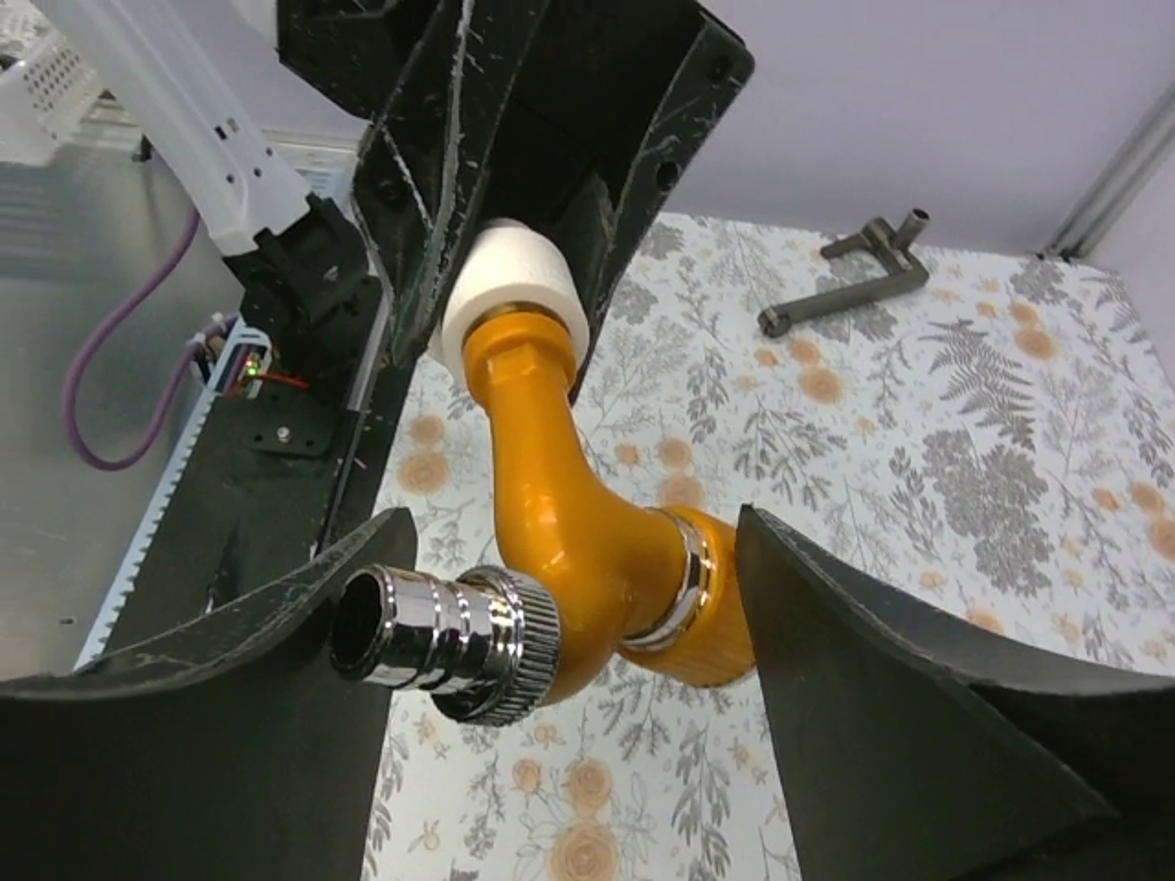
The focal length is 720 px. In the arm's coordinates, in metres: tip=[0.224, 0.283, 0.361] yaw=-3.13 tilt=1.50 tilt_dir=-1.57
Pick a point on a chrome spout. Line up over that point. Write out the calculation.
Chrome spout: at (441, 643)
Spot straight below the gripper: (574, 527)
Gap right in the image ≈ -0.021 m
Gap up in the image ≈ -0.039 m
Image right, in the arm's axes = (cos(yaw), sin(yaw)) = (cos(-3.13), sin(-3.13)) = (-1.000, -0.012)
Image up, in the arm's axes = (-sin(yaw), cos(yaw)) = (0.012, -1.000)
Move = gap right × image right + gap up × image up = -0.021 × (-1.000, -0.012) + (-0.039) × (0.012, -1.000) = (0.021, 0.039) m
Target = tip + move = (0.224, 0.283) + (0.021, 0.039) = (0.245, 0.322) m
Length of the move = √(0.021² + 0.039²) = 0.044 m
Lined up already (within 0.02 m)? 0.044 ≥ 0.02, so no
